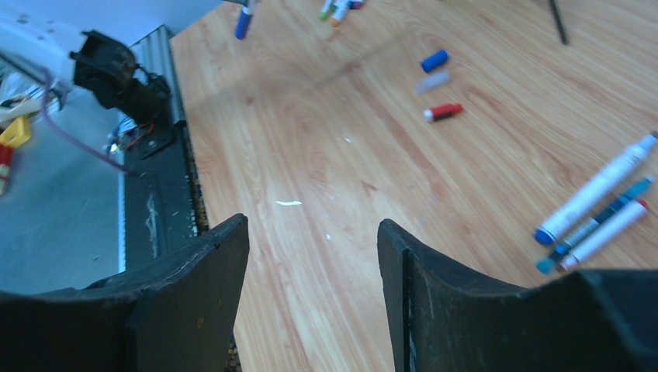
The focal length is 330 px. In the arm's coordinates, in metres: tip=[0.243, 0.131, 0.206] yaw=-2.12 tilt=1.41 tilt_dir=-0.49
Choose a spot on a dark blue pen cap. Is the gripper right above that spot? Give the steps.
Dark blue pen cap: at (434, 60)
Where the gripper would land: (388, 303)
Offset right in the picture: about 0.086 m
Offset up in the picture: about 0.277 m
Picture right, in the arm's axes = (cos(yaw), sin(yaw)) = (cos(-2.12), sin(-2.12)) = (-0.522, -0.853)
Picture up, in the arm's axes = (-sin(yaw), cos(yaw)) = (0.853, -0.522)
Move = offset right * picture right + offset up * picture up = 0.086 * (-0.522, -0.853) + 0.277 * (0.853, -0.522) = (0.191, -0.218) m
Target = tip + move = (0.243, 0.131) + (0.191, -0.218) = (0.434, -0.087) m
Length of the move = sqrt(0.191^2 + (-0.218)^2) = 0.290 m
Lined up (within 0.02 m)? 0.290 >= 0.02, so no
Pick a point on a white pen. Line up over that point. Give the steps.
White pen: at (632, 212)
Where the gripper would land: (388, 303)
Offset right in the picture: about 0.203 m
Offset up in the picture: about 0.054 m
Picture right, in the arm's axes = (cos(yaw), sin(yaw)) = (cos(-2.12), sin(-2.12)) = (-0.522, -0.853)
Picture up, in the arm's axes = (-sin(yaw), cos(yaw)) = (0.853, -0.522)
Move = offset right * picture right + offset up * picture up = 0.203 * (-0.522, -0.853) + 0.054 * (0.853, -0.522) = (-0.060, -0.201) m
Target = tip + move = (0.243, 0.131) + (-0.060, -0.201) = (0.183, -0.070) m
Length of the move = sqrt((-0.060)^2 + (-0.201)^2) = 0.210 m
Lined up before moving (within 0.02 m)? 0.210 >= 0.02, so no
